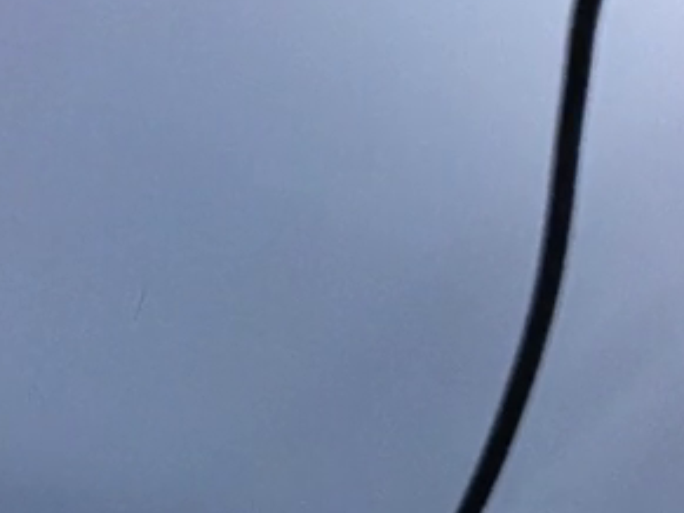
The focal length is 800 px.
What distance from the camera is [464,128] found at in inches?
20.75

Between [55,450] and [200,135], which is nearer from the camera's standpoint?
[200,135]

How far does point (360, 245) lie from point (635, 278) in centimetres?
20.8

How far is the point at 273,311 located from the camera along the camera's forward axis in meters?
0.545

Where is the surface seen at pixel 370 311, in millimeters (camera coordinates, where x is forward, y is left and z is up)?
(552, -19, -38)

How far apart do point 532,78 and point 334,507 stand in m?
0.342

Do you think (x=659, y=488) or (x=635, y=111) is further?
(x=659, y=488)

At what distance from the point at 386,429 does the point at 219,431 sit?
12.2cm

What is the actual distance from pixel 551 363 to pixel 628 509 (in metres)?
0.164

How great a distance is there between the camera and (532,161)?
537 millimetres

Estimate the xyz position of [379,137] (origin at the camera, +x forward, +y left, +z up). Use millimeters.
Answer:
(524, -25, 78)

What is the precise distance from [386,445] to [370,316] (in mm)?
102

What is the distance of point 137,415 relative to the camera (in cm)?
55.1

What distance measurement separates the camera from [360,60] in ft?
1.672

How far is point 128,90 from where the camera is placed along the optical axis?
1.639 ft

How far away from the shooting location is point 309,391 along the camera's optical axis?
1.841 feet

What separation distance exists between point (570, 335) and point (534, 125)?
157 mm

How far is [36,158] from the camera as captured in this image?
50.3 centimetres

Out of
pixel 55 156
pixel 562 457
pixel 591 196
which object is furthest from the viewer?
pixel 562 457

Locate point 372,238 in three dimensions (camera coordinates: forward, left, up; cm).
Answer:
(53.9, -2.1, 1.2)

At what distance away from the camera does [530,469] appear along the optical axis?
0.601 meters

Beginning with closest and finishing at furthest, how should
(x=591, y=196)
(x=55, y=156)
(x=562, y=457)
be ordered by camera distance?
(x=55, y=156) < (x=591, y=196) < (x=562, y=457)

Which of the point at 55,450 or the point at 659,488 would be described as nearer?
the point at 55,450
